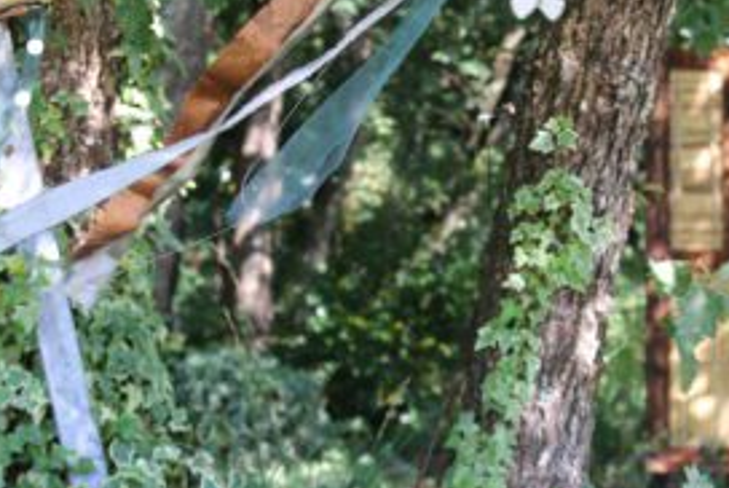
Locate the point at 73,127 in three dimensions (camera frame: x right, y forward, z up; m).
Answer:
(-0.58, 3.11, 0.24)

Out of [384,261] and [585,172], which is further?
[384,261]

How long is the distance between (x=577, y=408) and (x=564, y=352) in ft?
0.40

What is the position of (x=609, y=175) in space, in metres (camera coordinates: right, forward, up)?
(0.51, 3.11, 0.14)

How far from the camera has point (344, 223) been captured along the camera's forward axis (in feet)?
42.7

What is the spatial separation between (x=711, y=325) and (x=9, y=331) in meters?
1.38

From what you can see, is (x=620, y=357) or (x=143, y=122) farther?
(x=620, y=357)

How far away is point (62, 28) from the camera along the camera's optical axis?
3.10 metres

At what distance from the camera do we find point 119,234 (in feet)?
8.30

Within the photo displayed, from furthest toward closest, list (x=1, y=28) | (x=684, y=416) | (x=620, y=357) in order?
(x=620, y=357) → (x=684, y=416) → (x=1, y=28)

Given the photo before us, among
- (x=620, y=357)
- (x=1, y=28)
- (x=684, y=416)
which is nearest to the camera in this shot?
(x=1, y=28)

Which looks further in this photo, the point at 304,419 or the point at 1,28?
the point at 304,419

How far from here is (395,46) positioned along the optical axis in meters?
2.50

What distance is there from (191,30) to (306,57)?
3.16 m

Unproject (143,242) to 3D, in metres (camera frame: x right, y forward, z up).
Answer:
(-0.46, 3.24, 0.00)

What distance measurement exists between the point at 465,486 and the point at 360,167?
33.8 feet

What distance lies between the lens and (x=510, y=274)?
10.1 ft

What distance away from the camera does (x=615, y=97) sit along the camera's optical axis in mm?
3077

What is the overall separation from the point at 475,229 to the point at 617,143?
9585mm

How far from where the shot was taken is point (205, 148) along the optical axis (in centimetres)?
247

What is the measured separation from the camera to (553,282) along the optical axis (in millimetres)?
3033

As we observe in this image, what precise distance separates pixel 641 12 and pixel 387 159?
32.2 ft

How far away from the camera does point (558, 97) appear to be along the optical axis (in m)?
3.10
